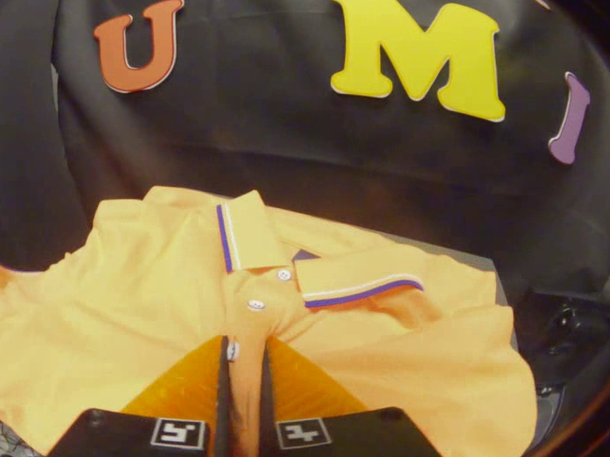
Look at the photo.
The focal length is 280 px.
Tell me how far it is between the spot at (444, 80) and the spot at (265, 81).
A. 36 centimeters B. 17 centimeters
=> A.
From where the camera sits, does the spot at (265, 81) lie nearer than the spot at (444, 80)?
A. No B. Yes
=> A.
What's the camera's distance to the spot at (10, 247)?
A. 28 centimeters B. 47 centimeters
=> B.
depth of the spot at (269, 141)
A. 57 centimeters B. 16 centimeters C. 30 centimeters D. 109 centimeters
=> A.
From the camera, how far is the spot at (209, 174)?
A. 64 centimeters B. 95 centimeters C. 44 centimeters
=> A.
